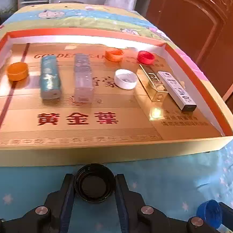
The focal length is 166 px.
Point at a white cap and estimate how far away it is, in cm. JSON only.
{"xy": [125, 79], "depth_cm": 19.8}
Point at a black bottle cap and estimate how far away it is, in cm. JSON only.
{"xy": [95, 188], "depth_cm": 12.1}
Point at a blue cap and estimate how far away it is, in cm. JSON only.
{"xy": [209, 214], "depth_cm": 11.5}
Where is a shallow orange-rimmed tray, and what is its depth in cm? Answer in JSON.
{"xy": [87, 156], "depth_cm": 12.4}
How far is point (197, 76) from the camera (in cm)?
20.9
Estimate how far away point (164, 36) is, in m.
0.401
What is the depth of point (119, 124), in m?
0.156
